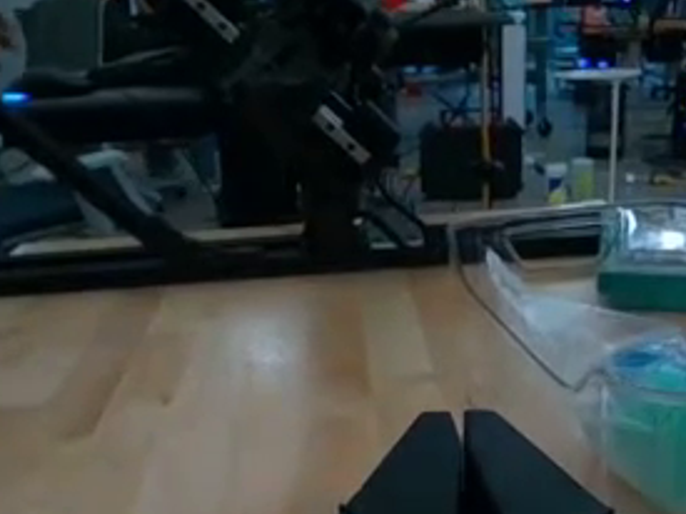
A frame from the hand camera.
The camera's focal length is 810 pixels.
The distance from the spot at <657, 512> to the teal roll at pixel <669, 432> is 5.5 cm.
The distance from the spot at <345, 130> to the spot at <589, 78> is 414.2 cm.
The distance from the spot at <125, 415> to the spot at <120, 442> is 3.4 cm.
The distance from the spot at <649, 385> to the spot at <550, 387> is 16.5 cm.
